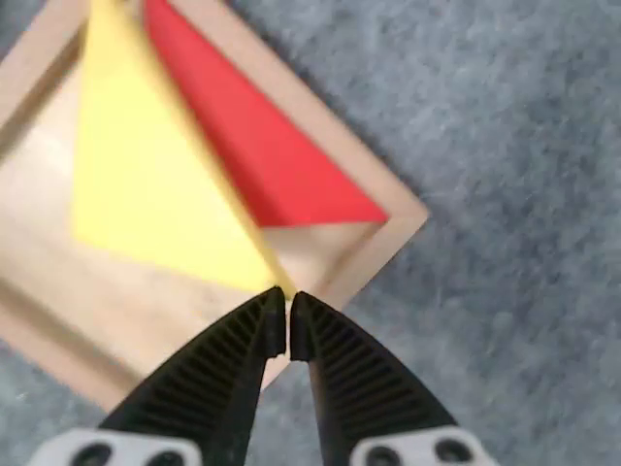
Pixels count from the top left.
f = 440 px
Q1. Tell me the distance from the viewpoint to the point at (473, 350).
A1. 6.7 inches

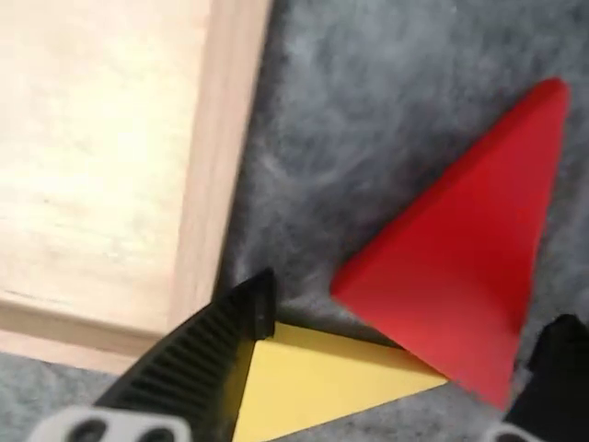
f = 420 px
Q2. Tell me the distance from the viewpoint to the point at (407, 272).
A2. 4.0 inches

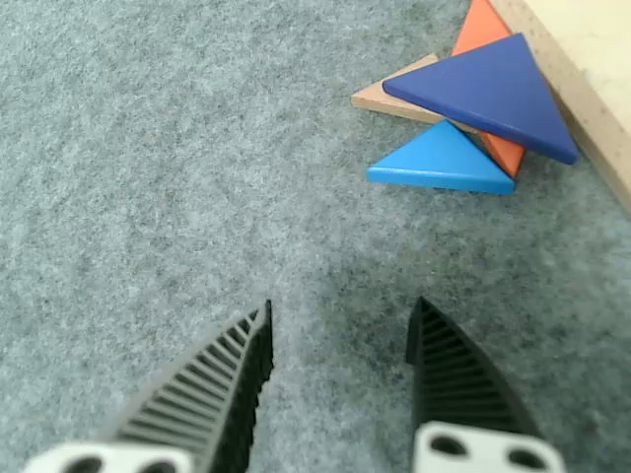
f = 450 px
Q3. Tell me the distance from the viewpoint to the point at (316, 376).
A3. 5.6 inches

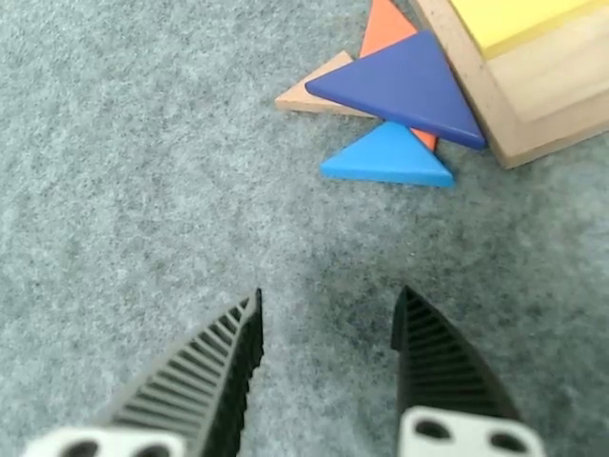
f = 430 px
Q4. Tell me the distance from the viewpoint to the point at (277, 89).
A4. 6.7 inches

